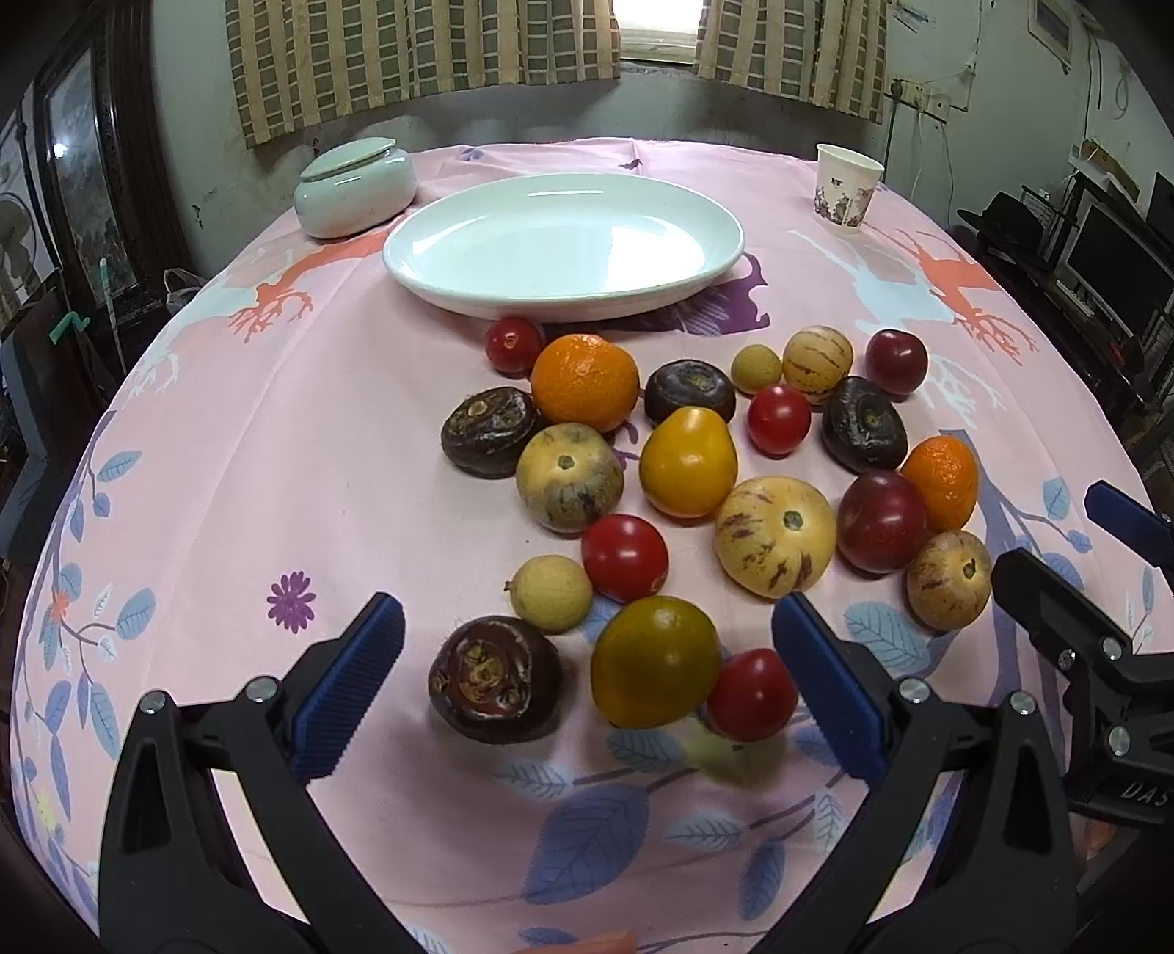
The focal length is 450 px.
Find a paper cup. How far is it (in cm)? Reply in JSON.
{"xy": [850, 177], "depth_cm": 30.8}
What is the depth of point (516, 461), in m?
0.18
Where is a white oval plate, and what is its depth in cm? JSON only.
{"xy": [560, 246], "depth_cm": 31.1}
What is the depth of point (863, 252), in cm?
33.3
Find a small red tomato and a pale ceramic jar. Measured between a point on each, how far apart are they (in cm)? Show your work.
Small red tomato: pixel (625, 555), depth ≈ 14.3 cm
Pale ceramic jar: pixel (360, 183), depth ≈ 33.4 cm
Gap in the image plane ≈ 38.1 cm
Depth gap = 33.4 − 14.3 = 19.1 cm
Straight-line distance = √(gap in the image plane² + depth gap²) = √(38.1² + 19.1²) = 42.6 cm
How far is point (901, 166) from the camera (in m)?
0.78
